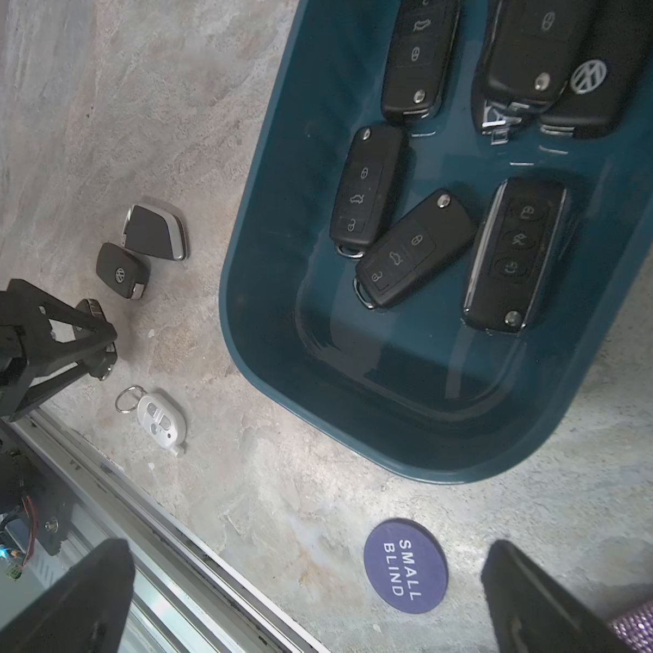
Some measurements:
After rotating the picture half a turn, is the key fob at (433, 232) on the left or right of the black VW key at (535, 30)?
right
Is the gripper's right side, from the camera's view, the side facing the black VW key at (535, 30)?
yes
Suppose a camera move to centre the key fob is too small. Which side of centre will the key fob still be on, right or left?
right
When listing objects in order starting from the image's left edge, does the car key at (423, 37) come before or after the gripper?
after
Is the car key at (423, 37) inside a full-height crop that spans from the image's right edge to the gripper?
yes
